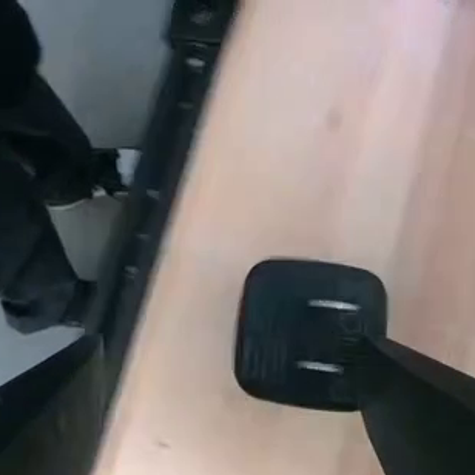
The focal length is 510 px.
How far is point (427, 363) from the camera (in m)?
0.090
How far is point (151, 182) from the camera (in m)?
0.176
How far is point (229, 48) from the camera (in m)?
0.174
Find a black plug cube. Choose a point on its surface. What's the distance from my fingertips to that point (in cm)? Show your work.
Where the fingertips would meet: pixel (242, 362), depth: about 10.9 cm
Black plug cube: pixel (309, 333), depth: about 11.3 cm
Forward = object depth - fingertip depth = 11.3 - 10.9 = 0.4 cm
Right of the fingertips: about 1.5 cm
Down from the fingertips: about -0.6 cm
Total distance = sqrt(forward^2 + right^2 + down^2) = sqrt(0.4^2 + 1.5^2 + (-0.6)^2) = 1.7 cm
